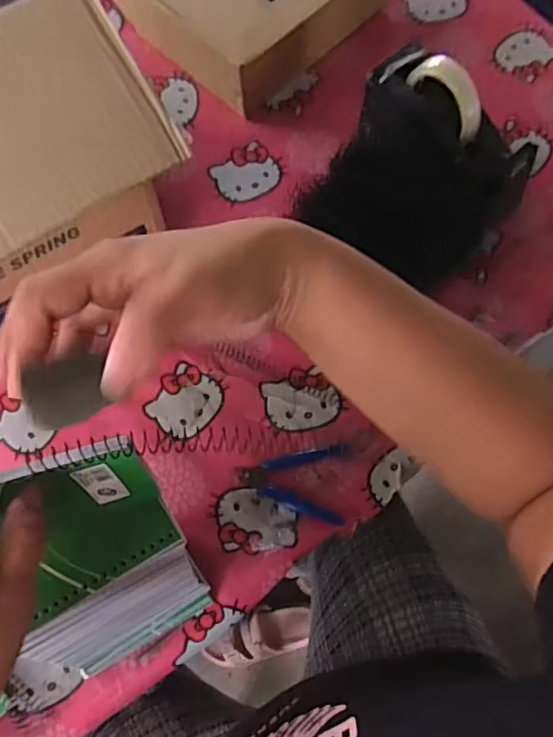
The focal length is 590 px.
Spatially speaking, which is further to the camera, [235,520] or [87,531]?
[235,520]

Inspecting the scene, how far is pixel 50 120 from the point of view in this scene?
44.3 centimetres

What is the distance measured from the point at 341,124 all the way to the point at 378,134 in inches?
2.34

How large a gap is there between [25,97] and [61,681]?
1.564 ft

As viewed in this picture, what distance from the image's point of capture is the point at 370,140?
29.16 inches

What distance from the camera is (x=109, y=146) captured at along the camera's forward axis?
0.444m

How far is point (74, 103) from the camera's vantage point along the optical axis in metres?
0.447

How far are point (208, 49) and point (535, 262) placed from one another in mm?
446

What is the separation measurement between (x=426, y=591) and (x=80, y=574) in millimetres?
387

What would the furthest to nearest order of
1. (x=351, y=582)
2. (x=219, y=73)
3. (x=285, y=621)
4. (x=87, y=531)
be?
(x=285, y=621) → (x=219, y=73) → (x=351, y=582) → (x=87, y=531)

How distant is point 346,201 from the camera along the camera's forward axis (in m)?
0.770

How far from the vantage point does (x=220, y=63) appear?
75.7 centimetres

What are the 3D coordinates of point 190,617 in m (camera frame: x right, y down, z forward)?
(-0.083, 0.242, 0.535)

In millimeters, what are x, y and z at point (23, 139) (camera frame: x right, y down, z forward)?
(-168, -146, 436)

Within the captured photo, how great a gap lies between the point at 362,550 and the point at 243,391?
219 mm

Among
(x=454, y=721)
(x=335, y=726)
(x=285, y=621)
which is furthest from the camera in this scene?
(x=285, y=621)

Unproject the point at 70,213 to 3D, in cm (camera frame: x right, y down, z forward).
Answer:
(-13.9, -9.9, 43.5)

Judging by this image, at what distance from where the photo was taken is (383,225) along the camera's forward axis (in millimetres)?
742

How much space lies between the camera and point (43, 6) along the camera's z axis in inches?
18.00

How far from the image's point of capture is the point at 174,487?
59.2 centimetres

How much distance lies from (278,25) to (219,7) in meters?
0.074

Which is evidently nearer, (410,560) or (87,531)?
(87,531)

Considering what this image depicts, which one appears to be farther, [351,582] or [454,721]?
[351,582]
